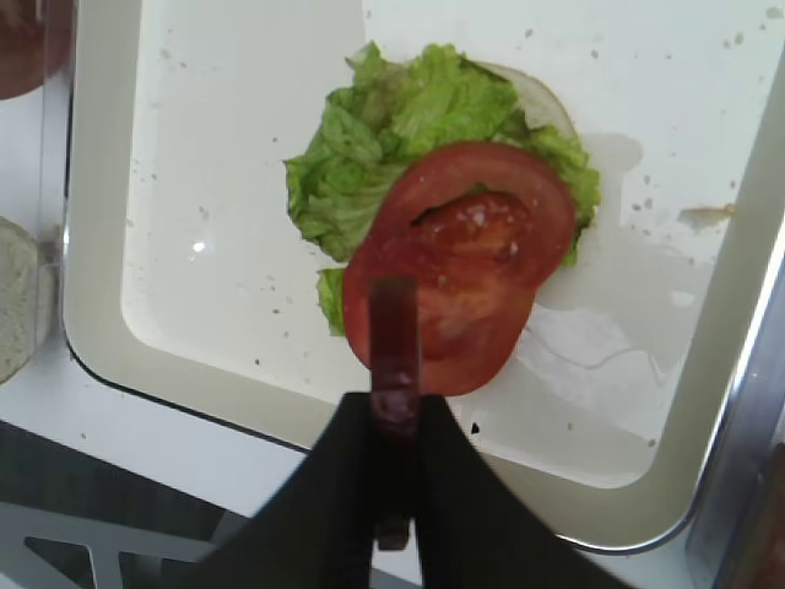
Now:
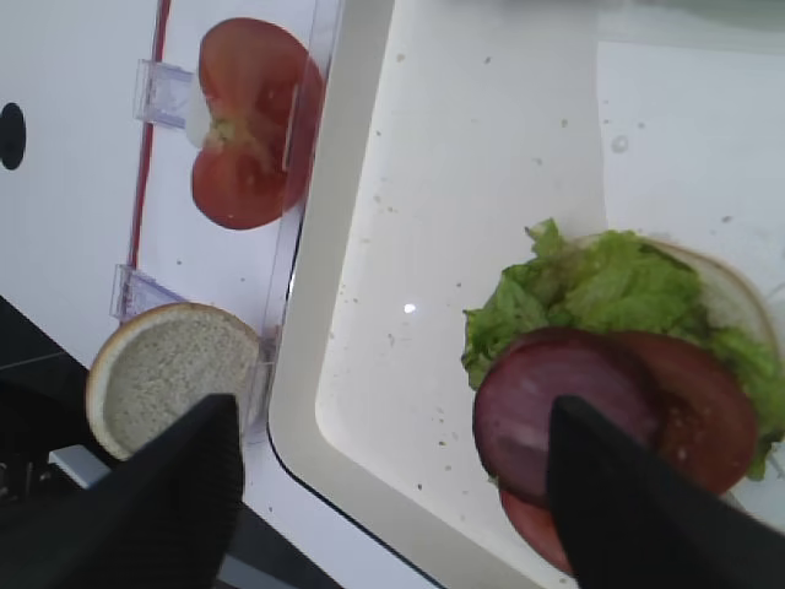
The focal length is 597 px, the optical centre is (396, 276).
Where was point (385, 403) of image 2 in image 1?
[207, 284]
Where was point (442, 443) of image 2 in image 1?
[276, 311]
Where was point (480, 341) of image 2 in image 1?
[308, 182]
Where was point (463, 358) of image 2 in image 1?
[290, 212]
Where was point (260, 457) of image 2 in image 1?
[61, 377]
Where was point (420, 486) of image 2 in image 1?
[258, 362]
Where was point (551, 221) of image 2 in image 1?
[372, 44]
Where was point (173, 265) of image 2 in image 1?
out of view
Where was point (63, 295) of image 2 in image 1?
out of view
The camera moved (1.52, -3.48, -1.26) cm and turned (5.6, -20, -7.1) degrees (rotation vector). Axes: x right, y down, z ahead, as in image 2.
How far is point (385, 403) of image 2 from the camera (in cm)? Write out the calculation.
In image 1: (207, 284)
Lens distortion: small
Without the rotation = (207, 284) rotated by (-5.6, 20, 7.1) degrees = (418, 331)
Parallax in y = 331 − 403 = -72 px
Pixels from centre = 331 − 276 = 55 px
Depth = (focal length × move down − pixels from centre × move ahead) ÷ parallax = (597 × (-3.48) − 55 × (-1.26)) ÷ (-72) = (-2077.56 − (-69.3)) ÷ (-72) = -2008.26 ÷ (-72) = 27.9 cm
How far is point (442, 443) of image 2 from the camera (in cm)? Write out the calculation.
In image 1: (276, 311)
Lens distortion: small
Without the rotation = (276, 311) rotated by (-5.6, 20, 7.1) degrees = (479, 368)
Parallax in y = 368 − 443 = -75 px
Pixels from centre = 368 − 276 = 92 px
Depth = (focal length × move down − pixels from centre × move ahead) ÷ parallax = (597 × (-3.48) − 92 × (-1.26)) ÷ (-75) = (-2077.56 − (-115.92)) ÷ (-75) = -1961.64 ÷ (-75) = 26.2 cm
